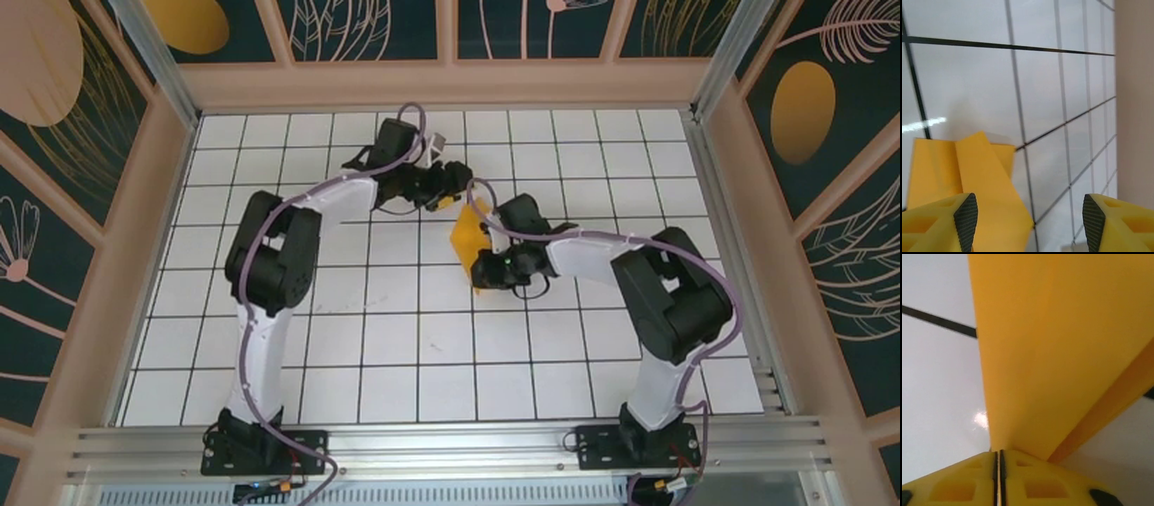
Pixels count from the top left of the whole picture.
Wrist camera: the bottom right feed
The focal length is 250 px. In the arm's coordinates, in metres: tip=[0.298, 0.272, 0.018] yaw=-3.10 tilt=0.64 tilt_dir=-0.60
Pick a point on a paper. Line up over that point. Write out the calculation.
Paper: at (1078, 323)
Where the gripper would land: (1009, 457)
Gap right in the image ≈ 0.029 m
Gap up in the image ≈ 0.049 m
Image right, in the arm's axes = (cos(yaw), sin(yaw)) = (cos(-3.10), sin(-3.10)) = (-0.999, -0.042)
Image up, in the arm's axes = (-sin(yaw), cos(yaw)) = (0.042, -0.999)
Move = gap right * image right + gap up * image up = 0.029 * (-0.999, -0.042) + 0.049 * (0.042, -0.999) = (-0.027, -0.050) m
Goal = tip + move = (0.298, 0.272) + (-0.027, -0.050) = (0.271, 0.222) m
Distance to move = sqrt((-0.027)^2 + (-0.050)^2) = 0.057 m
Lined up before the move (within 0.02 m)? 0.057 >= 0.02, so no
